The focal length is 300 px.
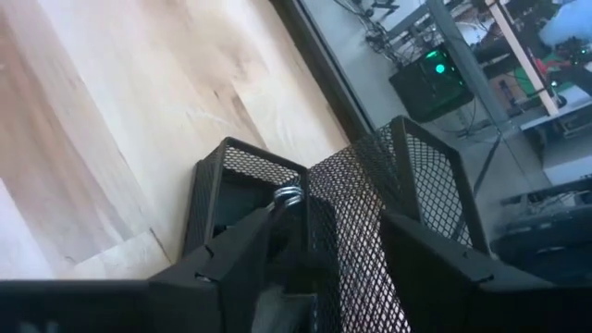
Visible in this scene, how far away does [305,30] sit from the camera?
0.901ft

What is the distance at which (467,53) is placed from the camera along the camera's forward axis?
221.6cm

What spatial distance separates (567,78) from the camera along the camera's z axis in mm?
2228

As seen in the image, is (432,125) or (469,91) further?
(432,125)

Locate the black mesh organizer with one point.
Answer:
(370, 203)

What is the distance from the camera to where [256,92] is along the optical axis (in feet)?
0.732

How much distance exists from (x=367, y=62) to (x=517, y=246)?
1.949m

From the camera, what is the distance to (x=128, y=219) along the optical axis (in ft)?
0.452

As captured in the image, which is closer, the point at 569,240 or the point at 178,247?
the point at 178,247

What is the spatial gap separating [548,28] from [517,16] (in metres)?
0.231

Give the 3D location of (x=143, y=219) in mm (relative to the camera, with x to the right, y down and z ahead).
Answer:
(-73, 24, 142)

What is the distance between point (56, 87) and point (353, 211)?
152 millimetres

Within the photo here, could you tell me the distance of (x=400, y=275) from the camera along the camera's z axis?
0.299 ft

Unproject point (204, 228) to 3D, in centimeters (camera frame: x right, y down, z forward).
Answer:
(-3.9, 2.6, 12.8)

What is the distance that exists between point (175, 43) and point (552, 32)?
115.00 inches

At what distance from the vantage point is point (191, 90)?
0.187 metres

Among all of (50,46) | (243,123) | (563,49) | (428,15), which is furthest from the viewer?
(428,15)

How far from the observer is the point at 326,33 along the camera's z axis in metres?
2.086
